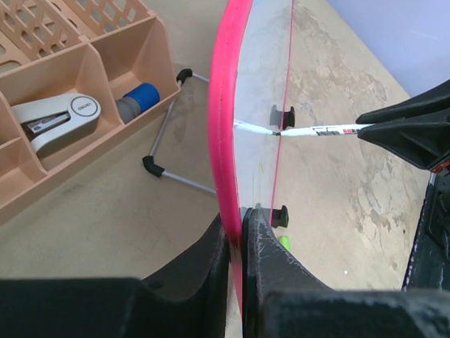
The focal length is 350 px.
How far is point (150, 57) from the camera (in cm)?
36.5
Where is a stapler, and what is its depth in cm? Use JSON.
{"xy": [58, 118], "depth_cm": 27.6}
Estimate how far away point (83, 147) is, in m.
0.302
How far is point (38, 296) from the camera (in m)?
0.033
